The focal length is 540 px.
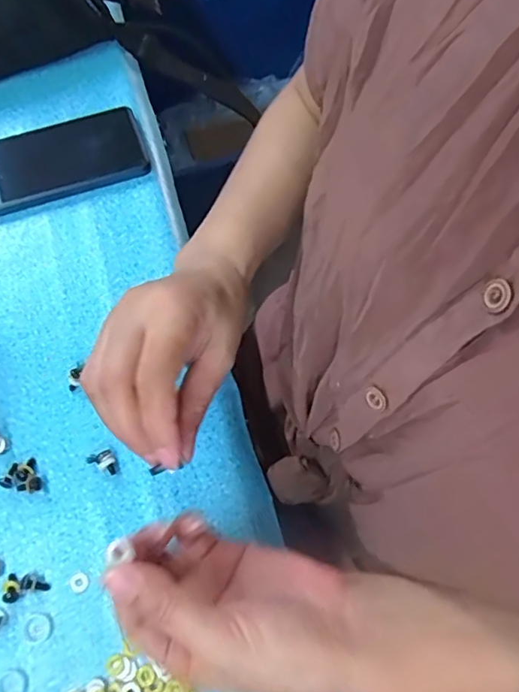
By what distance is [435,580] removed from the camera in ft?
0.935

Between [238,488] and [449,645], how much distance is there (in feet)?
0.512

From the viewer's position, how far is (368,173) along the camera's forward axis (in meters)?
0.257

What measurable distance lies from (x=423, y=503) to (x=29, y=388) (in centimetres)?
28.6

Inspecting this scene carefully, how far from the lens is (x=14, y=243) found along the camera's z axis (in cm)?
44.5

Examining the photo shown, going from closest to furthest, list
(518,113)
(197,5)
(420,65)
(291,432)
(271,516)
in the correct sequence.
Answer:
1. (518,113)
2. (420,65)
3. (271,516)
4. (291,432)
5. (197,5)

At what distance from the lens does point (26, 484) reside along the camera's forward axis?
0.361 meters

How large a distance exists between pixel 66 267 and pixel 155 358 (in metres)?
0.228

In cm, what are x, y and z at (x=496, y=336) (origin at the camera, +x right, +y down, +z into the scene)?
(8.9, -0.4, 21.8)

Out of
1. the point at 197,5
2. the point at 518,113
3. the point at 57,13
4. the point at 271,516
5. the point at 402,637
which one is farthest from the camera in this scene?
the point at 197,5

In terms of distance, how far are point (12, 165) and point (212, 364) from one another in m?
0.311

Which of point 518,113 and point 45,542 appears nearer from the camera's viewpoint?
point 518,113

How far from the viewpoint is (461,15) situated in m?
0.220

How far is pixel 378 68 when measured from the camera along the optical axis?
27.7cm

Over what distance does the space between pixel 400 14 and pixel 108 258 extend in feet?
0.919

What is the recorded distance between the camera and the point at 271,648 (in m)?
0.235

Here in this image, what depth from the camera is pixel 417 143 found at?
22.9cm

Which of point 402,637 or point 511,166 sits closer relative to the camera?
point 511,166

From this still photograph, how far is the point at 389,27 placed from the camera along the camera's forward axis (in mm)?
266

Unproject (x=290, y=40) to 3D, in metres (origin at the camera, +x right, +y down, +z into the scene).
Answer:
(0.077, -0.836, 1.487)

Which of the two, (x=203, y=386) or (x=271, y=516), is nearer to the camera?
(x=203, y=386)

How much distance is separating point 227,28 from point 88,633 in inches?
57.99

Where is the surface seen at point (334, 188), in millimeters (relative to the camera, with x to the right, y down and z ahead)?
(38, -82, 286)
